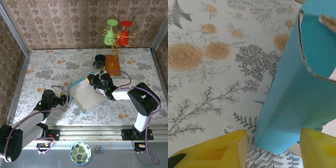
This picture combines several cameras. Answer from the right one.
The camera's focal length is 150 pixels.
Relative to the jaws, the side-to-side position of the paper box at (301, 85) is 11 millimetres to the right.
